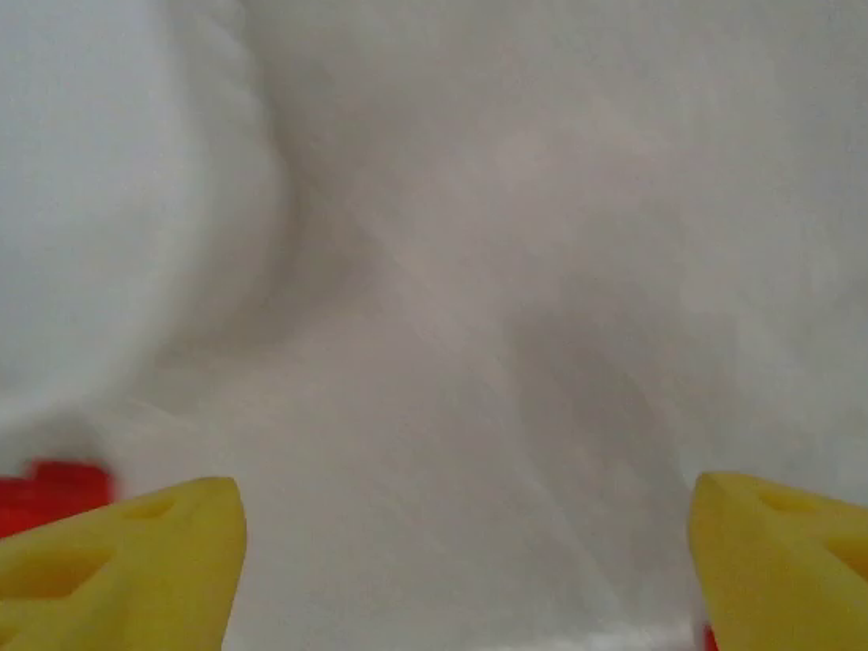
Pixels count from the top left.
Projected onto the approach axis, the distance from the fingertips to the red lego seen at [59, 489] comes to 74 mm.
The lateral move that lines the hand up with the red lego seen at [59, 489] is 125 mm left.
